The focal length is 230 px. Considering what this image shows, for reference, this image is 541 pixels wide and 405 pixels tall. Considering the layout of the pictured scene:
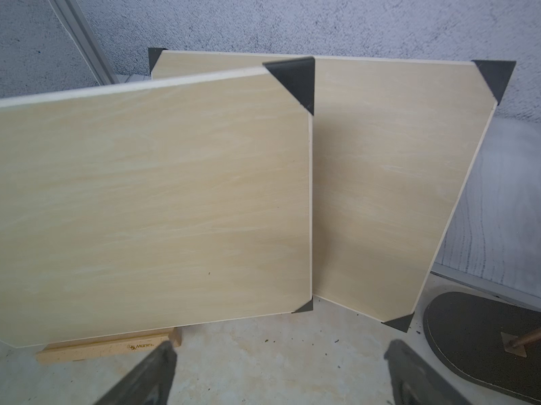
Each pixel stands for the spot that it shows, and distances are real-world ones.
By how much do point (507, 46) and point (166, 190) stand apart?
362mm

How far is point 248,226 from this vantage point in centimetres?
20.2

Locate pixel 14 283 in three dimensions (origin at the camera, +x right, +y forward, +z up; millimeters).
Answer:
(-240, 225, -71)

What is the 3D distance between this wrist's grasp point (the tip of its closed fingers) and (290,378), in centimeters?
28.5

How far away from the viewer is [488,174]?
1.003ft

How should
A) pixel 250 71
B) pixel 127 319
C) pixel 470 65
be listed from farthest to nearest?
pixel 127 319, pixel 470 65, pixel 250 71

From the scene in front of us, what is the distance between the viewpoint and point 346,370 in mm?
308

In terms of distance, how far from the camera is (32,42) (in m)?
0.476

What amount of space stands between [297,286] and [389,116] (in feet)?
0.636

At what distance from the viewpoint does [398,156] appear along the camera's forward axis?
0.222 meters

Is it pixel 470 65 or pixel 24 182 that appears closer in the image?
pixel 24 182

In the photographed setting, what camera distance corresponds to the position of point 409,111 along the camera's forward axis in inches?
8.30

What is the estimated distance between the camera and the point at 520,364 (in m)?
0.268

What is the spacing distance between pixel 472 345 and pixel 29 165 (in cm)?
50.7

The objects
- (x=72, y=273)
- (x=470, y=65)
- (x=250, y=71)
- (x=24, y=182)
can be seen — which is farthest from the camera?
(x=72, y=273)

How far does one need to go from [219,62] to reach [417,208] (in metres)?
0.289

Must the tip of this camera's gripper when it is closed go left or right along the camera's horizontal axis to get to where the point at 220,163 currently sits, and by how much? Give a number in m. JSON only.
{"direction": "left", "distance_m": 0.041}

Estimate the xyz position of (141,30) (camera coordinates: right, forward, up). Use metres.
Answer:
(-0.264, 0.503, 0.329)

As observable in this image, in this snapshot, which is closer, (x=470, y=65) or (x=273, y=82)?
(x=273, y=82)

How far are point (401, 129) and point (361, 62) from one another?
72mm

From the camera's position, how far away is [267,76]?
137mm

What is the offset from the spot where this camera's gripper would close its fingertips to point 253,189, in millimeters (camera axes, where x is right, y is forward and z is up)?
(-19, 87, 64)

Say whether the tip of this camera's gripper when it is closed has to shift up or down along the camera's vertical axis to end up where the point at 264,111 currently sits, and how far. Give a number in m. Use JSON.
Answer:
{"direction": "up", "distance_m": 0.109}

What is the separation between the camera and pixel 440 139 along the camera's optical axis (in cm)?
20.7

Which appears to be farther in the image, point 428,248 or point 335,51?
point 335,51

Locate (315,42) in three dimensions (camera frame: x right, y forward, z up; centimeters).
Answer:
(6.7, 33.8, 21.6)

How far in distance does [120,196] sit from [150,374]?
0.141 metres
